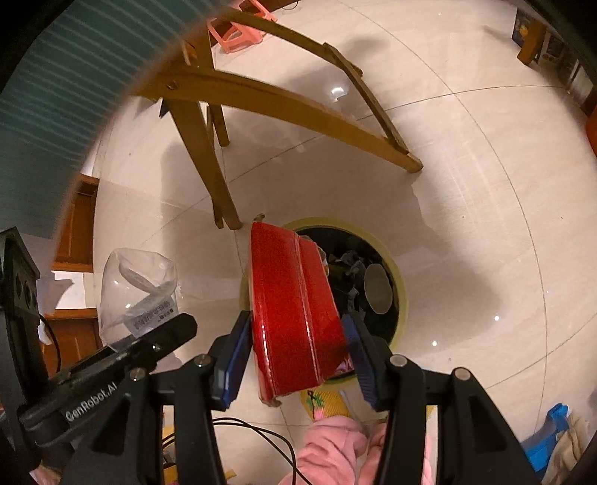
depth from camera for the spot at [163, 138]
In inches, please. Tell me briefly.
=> 35.4 inches.
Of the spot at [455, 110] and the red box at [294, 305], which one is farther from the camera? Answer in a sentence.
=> The farther one is the spot at [455, 110].
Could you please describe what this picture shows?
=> A robot gripper holds a red box-like object over a round bin on a shiny tiled floor, with wooden furniture legs nearby and a person in pink clothing at the bottom.
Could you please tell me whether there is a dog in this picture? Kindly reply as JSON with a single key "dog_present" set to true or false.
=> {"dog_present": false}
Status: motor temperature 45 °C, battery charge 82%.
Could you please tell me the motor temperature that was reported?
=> 45 °C
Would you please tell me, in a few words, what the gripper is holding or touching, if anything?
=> A red box-like object
